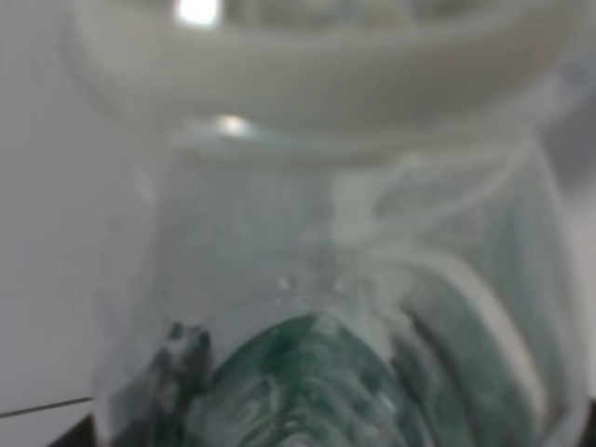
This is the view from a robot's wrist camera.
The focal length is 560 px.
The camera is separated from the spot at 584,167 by 206 millimeters.
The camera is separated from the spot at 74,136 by 192 millimeters.
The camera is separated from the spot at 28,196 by 196 millimeters.
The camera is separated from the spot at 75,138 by 192 millimeters.
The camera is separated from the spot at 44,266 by 206 millimeters.
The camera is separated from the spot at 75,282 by 210 millimeters.
